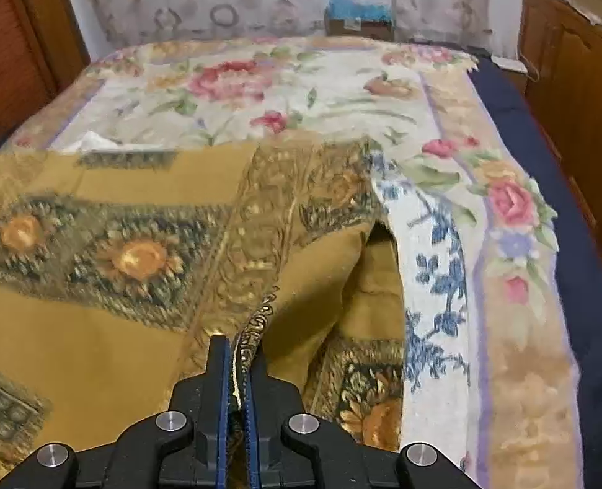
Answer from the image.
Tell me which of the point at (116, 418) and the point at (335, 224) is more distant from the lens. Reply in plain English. Between the point at (116, 418) and the point at (335, 224), the more distant from the lens is the point at (335, 224).
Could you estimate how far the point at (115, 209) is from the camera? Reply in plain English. From the lens, the point at (115, 209) is about 0.252 m away.
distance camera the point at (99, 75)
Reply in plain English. The camera's distance to the point at (99, 75) comes out to 1.104 m.
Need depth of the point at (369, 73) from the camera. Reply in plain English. The camera is separated from the point at (369, 73) by 1.015 m.
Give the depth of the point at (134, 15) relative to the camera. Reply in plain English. The camera is separated from the point at (134, 15) by 1.733 m.
